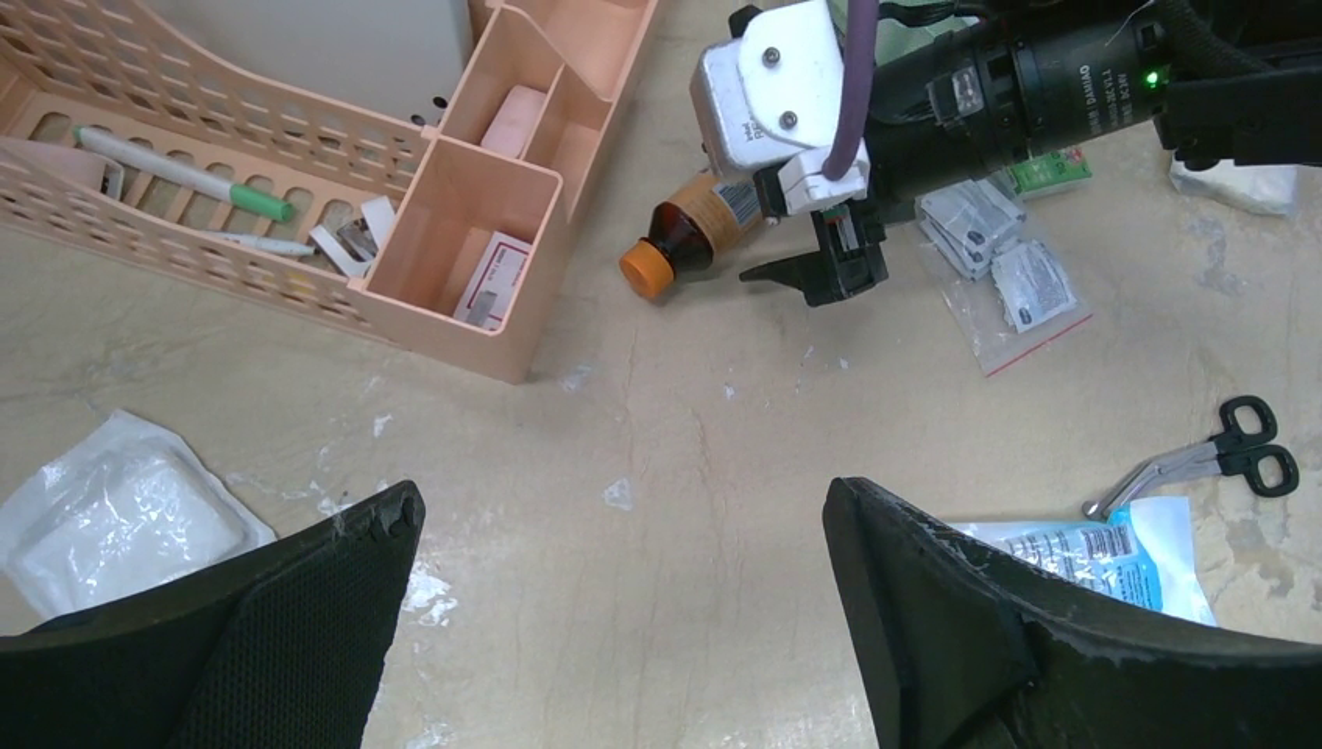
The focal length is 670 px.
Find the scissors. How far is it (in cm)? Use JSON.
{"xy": [1237, 451], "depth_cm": 40.5}
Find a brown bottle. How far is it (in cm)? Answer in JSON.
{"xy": [708, 214], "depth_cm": 36.1}
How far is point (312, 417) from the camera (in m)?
0.354
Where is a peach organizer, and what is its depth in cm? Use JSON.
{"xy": [103, 69], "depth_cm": 34.0}
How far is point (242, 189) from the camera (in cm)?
36.7
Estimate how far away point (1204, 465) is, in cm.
40.1
